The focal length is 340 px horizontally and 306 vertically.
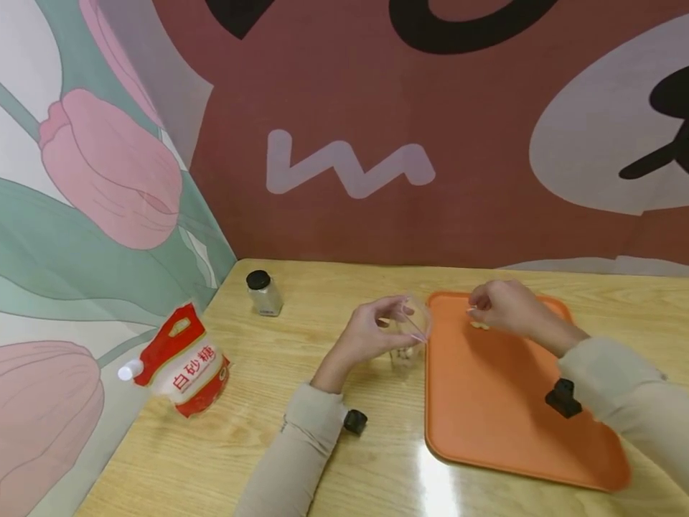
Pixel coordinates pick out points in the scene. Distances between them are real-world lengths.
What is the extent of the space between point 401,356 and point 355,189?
316 millimetres

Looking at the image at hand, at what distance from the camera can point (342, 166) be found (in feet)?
1.84

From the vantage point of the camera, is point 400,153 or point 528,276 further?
point 528,276

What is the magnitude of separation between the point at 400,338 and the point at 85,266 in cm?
44.2

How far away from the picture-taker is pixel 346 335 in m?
0.47

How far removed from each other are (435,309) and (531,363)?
162 mm

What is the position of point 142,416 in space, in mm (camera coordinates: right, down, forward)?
(-332, 290, 527)

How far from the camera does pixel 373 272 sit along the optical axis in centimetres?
73.9

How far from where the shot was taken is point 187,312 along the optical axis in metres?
0.46

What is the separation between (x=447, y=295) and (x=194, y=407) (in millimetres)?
486

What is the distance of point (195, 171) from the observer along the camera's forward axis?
0.63 m

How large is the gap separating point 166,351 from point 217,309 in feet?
0.84

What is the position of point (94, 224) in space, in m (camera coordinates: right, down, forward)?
(-0.348, -0.053, 0.440)

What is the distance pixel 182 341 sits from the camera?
461 mm

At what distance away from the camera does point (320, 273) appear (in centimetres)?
74.6

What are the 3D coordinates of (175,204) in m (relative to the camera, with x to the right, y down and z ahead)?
(-0.310, -0.111, 0.595)

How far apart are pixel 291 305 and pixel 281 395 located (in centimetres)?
19.7

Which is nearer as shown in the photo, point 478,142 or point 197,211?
point 478,142

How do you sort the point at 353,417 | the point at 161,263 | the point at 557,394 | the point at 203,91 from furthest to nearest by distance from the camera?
1. the point at 161,263
2. the point at 203,91
3. the point at 353,417
4. the point at 557,394

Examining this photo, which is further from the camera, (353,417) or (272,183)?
(272,183)

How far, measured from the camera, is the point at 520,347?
22.02 inches

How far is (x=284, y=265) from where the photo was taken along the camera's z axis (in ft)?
2.57

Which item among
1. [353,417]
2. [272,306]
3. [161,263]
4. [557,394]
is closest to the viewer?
[557,394]
